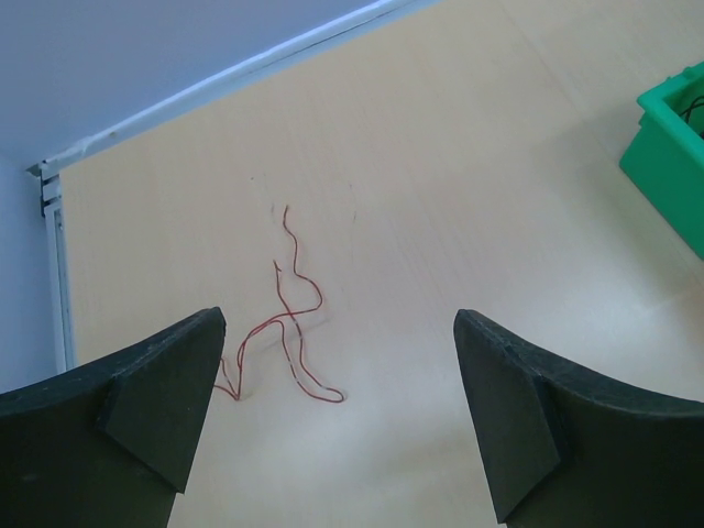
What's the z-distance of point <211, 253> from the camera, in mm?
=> The depth is 397 mm.
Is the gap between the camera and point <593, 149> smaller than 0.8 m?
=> Yes
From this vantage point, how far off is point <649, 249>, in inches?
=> It's 12.8 in away.
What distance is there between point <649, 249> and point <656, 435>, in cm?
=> 33.3 cm
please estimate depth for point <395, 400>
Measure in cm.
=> About 32.5 cm from the camera.
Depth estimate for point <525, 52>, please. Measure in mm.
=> Around 401 mm.
